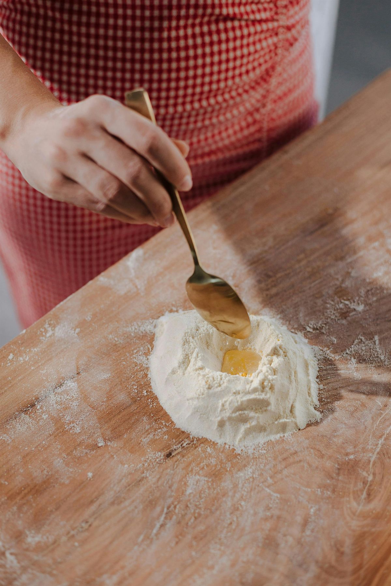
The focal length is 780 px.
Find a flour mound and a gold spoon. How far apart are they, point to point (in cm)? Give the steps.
Flour mound: at (234, 393), depth ≈ 46.5 cm
Gold spoon: at (200, 281), depth ≈ 49.6 cm
Offset across the image ≈ 7.0 cm
Depth offset = 49.6 − 46.5 = 3.1 cm
Distance = √(offset across the image² + depth offset²) = √(7.0² + 3.1²) = 7.7 cm
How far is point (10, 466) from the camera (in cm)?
45.1
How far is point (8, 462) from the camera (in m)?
0.45
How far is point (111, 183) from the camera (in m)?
0.45
